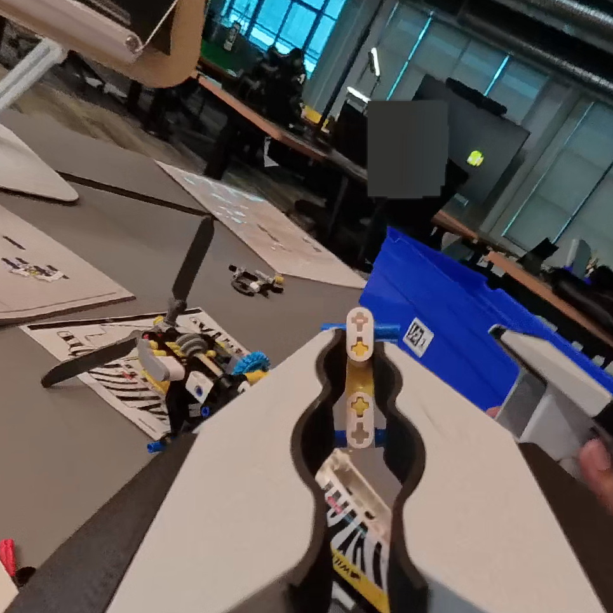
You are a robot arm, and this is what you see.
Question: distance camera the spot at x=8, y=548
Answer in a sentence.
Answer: In this image, the depth of the spot at x=8, y=548 is roughly 7.0in.

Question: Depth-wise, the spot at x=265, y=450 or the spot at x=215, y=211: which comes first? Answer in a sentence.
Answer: Between the spot at x=215, y=211 and the spot at x=265, y=450, the nearer to the camera turns out to be the spot at x=265, y=450.

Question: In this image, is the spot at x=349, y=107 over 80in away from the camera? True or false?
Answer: true

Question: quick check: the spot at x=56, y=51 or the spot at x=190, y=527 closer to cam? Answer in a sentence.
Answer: Comparing how far the spot at x=56, y=51 and the spot at x=190, y=527 are from the camera, the nearer is the spot at x=190, y=527.

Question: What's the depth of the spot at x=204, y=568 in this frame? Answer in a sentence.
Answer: The spot at x=204, y=568 lies at roughly 2.7in from the camera.

